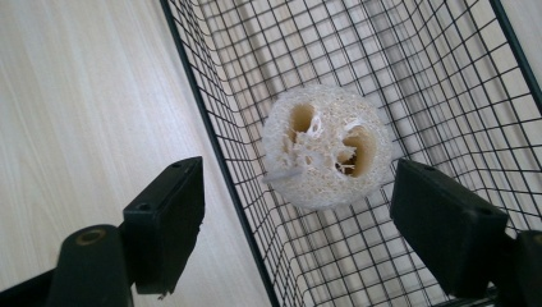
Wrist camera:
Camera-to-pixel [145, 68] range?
22.5 cm
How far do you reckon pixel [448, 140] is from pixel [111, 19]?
28.0 cm
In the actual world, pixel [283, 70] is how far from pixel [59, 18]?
19.8 cm
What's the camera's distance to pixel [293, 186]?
12.3 cm
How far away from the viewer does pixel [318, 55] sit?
20.9 cm
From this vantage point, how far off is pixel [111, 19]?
23.0 cm
